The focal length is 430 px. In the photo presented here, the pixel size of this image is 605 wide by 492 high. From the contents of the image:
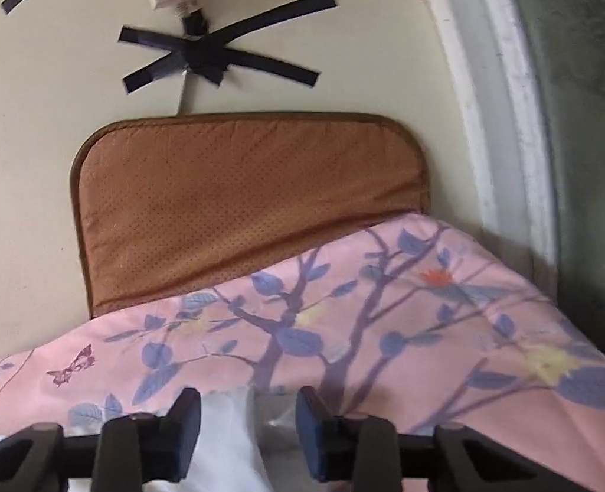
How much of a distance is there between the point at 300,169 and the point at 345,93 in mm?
96

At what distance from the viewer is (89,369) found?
0.357 m

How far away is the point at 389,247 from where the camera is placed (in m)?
0.393

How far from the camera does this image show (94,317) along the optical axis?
1.522 feet

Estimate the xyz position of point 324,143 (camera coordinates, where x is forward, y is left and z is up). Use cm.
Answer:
(43.8, -2.4, 10.5)

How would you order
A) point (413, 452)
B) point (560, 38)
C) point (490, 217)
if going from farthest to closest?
point (490, 217), point (560, 38), point (413, 452)

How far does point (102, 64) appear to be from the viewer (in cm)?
39.1

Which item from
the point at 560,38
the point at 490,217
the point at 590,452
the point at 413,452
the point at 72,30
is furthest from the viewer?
the point at 490,217

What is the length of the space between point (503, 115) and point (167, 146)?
13.94 inches

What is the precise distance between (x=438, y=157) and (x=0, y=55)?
1.657 feet

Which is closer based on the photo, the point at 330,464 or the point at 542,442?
the point at 330,464

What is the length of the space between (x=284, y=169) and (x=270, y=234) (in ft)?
0.226

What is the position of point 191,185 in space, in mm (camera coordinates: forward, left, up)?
(429, 111, 62)

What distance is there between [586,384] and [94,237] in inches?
18.26

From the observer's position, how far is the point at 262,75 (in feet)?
1.379

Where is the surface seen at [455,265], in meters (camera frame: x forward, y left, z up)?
(0.342, -0.127, -0.014)

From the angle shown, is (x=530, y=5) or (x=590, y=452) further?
(x=530, y=5)

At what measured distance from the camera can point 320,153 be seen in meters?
0.440

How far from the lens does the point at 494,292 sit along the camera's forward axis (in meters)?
0.298

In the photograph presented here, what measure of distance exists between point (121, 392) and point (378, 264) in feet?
0.778

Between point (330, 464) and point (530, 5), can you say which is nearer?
point (330, 464)

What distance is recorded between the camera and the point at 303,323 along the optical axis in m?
0.324

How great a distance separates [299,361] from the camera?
11.01 inches
